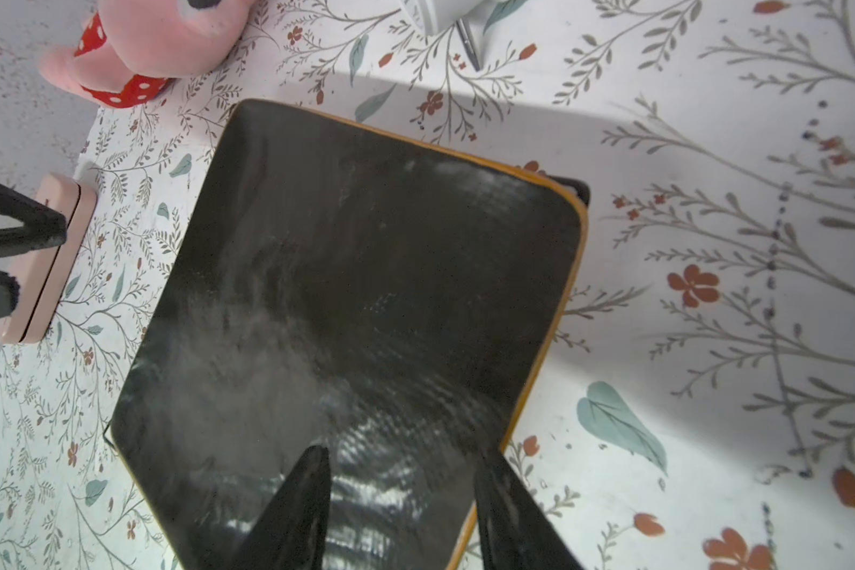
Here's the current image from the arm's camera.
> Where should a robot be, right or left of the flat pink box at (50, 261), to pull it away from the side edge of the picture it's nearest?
right
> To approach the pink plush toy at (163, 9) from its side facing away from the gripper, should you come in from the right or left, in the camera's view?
left
